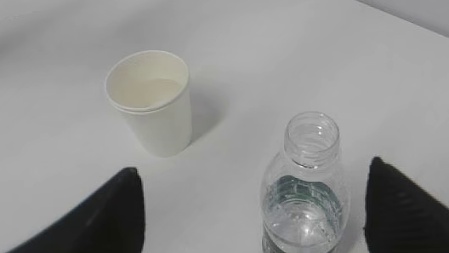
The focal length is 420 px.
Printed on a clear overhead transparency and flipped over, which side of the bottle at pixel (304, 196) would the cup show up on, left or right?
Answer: Right
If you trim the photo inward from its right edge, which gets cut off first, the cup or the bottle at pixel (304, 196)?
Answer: The bottle
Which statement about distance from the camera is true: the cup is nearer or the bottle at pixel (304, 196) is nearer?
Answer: The bottle is nearer
